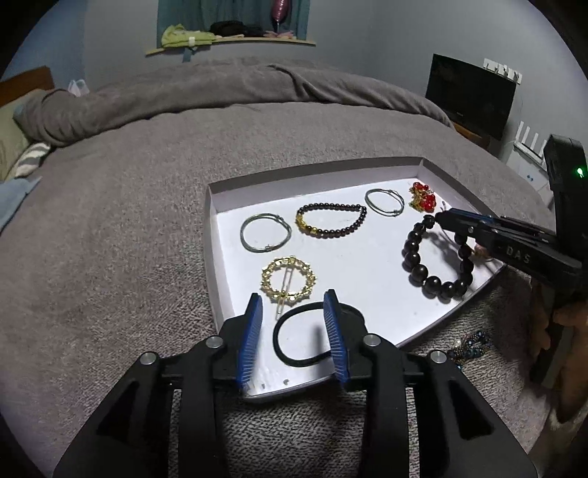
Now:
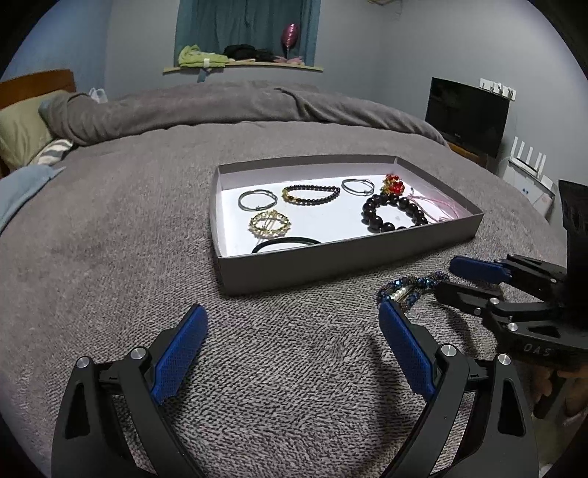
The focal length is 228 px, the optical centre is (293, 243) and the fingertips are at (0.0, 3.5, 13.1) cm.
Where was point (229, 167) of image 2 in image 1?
[223, 184]
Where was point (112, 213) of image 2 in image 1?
[87, 257]
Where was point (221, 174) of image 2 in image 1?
[214, 194]
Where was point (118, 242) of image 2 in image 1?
[99, 306]
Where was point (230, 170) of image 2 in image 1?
[225, 188]
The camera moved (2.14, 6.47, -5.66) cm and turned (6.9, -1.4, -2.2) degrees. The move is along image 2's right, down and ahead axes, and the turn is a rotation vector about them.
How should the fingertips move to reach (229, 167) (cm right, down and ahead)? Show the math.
In image 1: (223, 184)
Lens distortion: too large to triangulate
Depth by eye ≈ 27.8 cm
Right of the camera ≈ -8.5 cm
Down from the camera ≈ -10.0 cm
From the fingertips = (right, down, depth) - fingertips = (-8.5, -10.0, 27.8) - (0.0, 3.5, 13.1) = (-8.5, -13.5, 14.7) cm
Would the fingertips close on that exact spot? no
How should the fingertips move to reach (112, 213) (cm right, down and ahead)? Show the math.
In image 1: (87, 257)
Lens distortion: too large to triangulate
Depth by eye ≈ 22.6 cm
Right of the camera ≈ -23.8 cm
Down from the camera ≈ -3.9 cm
From the fingertips = (right, down, depth) - fingertips = (-23.8, -3.9, 22.6) - (0.0, 3.5, 13.1) = (-23.8, -7.4, 9.5) cm
Would the fingertips close on that exact spot? no
